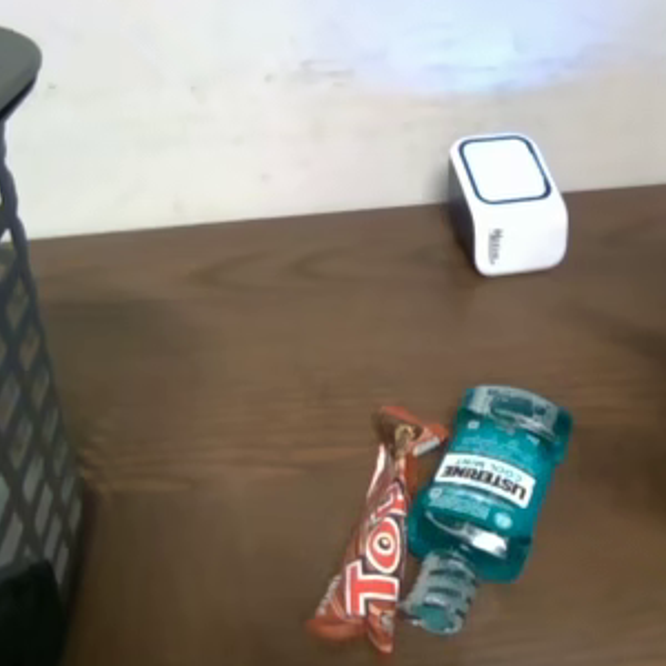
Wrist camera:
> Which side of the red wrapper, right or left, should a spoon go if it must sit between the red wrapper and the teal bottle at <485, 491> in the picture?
Right
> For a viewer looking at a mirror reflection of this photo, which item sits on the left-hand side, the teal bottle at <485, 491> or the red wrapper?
The teal bottle
